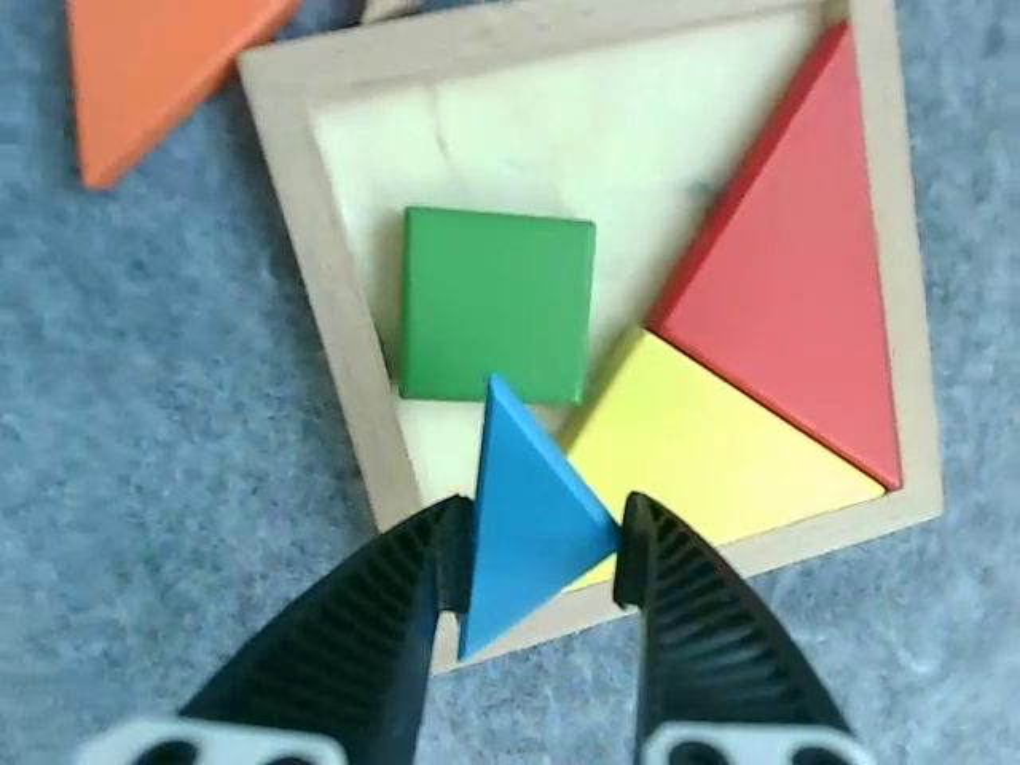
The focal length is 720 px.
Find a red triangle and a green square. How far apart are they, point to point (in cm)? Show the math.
Red triangle: at (770, 298), depth ~ 14.5 cm
Green square: at (498, 286), depth ~ 13.2 cm
Gap across the image ~ 5.4 cm
Depth gap = 14.5 - 13.2 = 1.3 cm
Straight-line distance = sqrt(gap across the image**2 + depth gap**2) = sqrt(5.4**2 + 1.3**2) = 5.6 cm
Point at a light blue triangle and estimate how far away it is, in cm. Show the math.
Position in the image: (544, 526)
Edge pixels: (476, 516), (617, 532)
Span in pixels = sqrt((617 - 476)**2 + (532 - 516)**2) = 142 px
Real span ~ 2.2 cm
Distance = focal length * real span / span in pixels = 720 * 2.2 / 142 = 11.2 cm
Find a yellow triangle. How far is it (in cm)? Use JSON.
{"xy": [666, 431], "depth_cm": 14.5}
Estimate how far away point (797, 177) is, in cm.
14.2
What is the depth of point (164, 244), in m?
0.130
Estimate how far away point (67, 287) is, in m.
0.127
